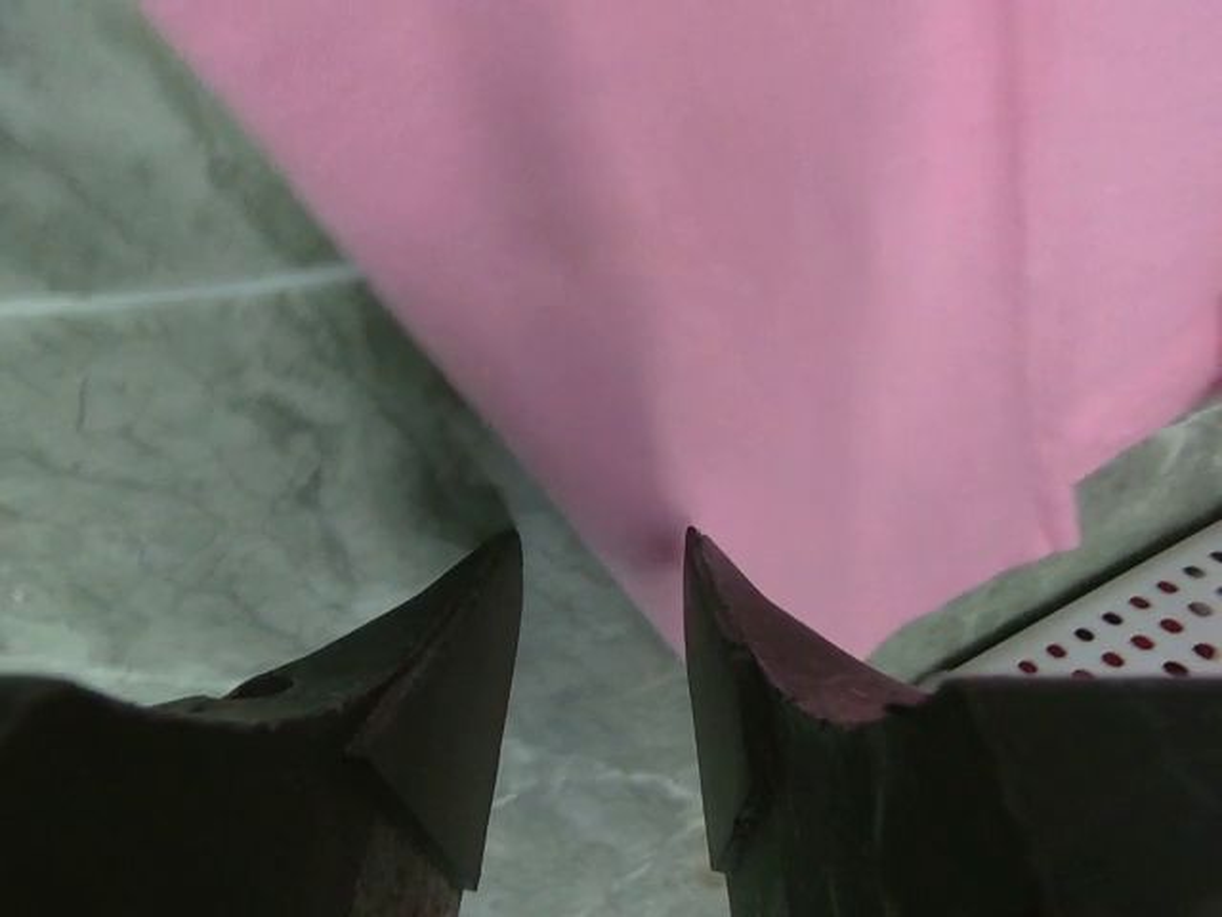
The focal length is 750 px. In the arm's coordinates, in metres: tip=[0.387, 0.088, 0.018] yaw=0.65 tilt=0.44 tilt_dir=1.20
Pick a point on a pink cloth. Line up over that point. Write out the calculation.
Pink cloth: pixel (816, 281)
Spot straight below the gripper: (586, 523)
Gap right in the picture ~ 0.047 m
Gap up in the picture ~ 0.046 m
Picture right, in the arm's axes = (cos(yaw), sin(yaw)) = (cos(0.65), sin(0.65)) = (0.796, 0.605)
Picture up, in the arm's axes = (-sin(yaw), cos(yaw)) = (-0.605, 0.796)
Move = gap right * picture right + gap up * picture up = 0.047 * (0.796, 0.605) + 0.046 * (-0.605, 0.796) = (0.010, 0.065) m
Goal = tip + move = (0.387, 0.088) + (0.010, 0.065) = (0.397, 0.153) m
Length of the move = sqrt(0.010**2 + 0.065**2) = 0.066 m
Lined up already (within 0.02 m)? 0.066 >= 0.02, so no
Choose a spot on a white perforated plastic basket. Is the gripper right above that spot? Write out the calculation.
White perforated plastic basket: pixel (1152, 621)
Spot straight below the gripper: (586, 523)
Gap right in the picture ~ 0.179 m
Gap up in the picture ~ -0.082 m
Picture right, in the arm's axes = (cos(yaw), sin(yaw)) = (cos(0.65), sin(0.65)) = (0.796, 0.605)
Picture up, in the arm's axes = (-sin(yaw), cos(yaw)) = (-0.605, 0.796)
Move = gap right * picture right + gap up * picture up = 0.179 * (0.796, 0.605) + (-0.082) * (-0.605, 0.796) = (0.192, 0.043) m
Goal = tip + move = (0.387, 0.088) + (0.192, 0.043) = (0.579, 0.131) m
Length of the move = sqrt(0.192**2 + 0.043**2) = 0.197 m
Lined up (within 0.02 m)? 0.197 >= 0.02, so no
